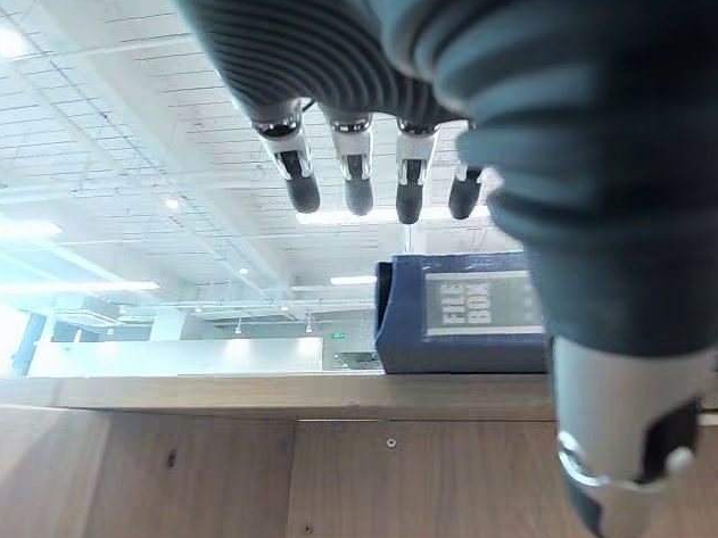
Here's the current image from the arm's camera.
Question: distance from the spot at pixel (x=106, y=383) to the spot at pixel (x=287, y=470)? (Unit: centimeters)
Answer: roughly 27.8 cm

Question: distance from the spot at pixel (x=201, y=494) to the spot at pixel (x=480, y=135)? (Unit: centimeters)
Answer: roughly 34.5 cm

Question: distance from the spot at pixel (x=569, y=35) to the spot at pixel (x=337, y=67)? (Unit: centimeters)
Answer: roughly 5.8 cm

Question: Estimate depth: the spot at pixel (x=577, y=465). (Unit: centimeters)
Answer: roughly 6.7 cm

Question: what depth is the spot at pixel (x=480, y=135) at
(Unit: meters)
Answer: roughly 0.057 m

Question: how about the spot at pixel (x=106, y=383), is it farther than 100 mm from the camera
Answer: yes

